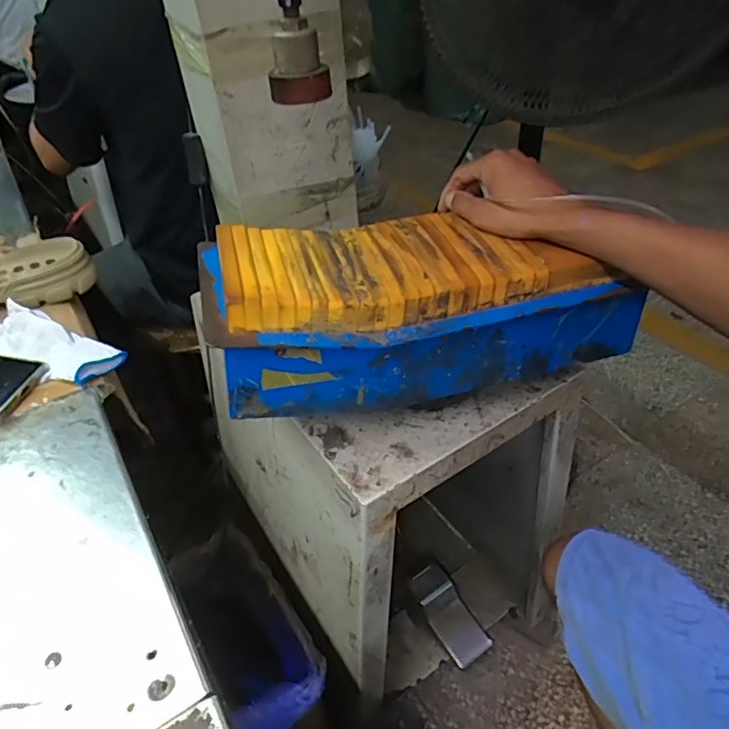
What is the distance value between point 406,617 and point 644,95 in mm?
935

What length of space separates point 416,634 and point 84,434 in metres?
0.766

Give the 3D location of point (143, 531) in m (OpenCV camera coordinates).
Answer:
(-0.171, 0.129, 0.430)

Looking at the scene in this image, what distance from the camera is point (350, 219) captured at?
0.757 meters

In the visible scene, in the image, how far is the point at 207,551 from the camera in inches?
32.18

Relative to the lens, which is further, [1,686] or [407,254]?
[407,254]

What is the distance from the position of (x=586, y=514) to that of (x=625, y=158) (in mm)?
1663

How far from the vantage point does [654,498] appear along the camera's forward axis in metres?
1.195

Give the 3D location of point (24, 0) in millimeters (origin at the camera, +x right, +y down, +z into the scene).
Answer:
(-1026, -1099, 1677)

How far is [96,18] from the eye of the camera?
733mm

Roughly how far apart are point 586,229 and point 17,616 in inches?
20.55

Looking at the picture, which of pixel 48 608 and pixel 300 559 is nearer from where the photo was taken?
pixel 48 608

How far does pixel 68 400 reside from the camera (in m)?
0.552

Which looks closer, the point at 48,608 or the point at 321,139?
the point at 48,608

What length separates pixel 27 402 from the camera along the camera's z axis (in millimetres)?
542

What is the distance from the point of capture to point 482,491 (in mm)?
1007

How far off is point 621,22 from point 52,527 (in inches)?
29.84

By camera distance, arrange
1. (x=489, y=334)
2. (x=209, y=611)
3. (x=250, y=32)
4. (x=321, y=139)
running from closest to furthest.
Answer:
(x=489, y=334) < (x=250, y=32) < (x=321, y=139) < (x=209, y=611)

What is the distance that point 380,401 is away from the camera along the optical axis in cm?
50.6

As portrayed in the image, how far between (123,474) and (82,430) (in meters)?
0.076

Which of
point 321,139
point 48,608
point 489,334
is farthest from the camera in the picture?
point 321,139

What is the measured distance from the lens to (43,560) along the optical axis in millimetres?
419

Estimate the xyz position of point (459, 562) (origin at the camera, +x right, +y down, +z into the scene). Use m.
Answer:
(0.200, 0.418, 1.168)
